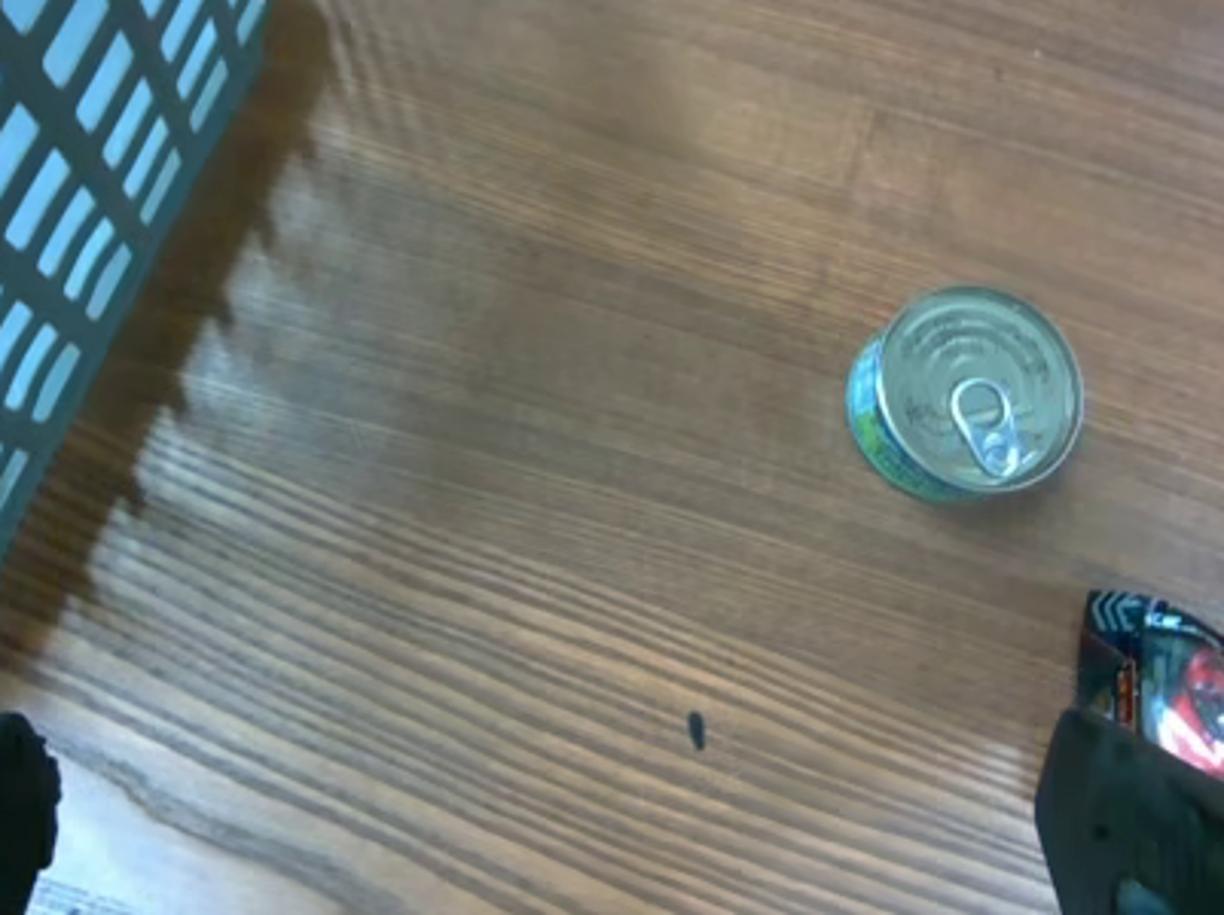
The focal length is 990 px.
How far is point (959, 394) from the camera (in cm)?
34.5
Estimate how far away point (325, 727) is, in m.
0.34
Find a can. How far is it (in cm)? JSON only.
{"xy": [963, 394], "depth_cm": 34.5}
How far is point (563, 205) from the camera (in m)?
0.39
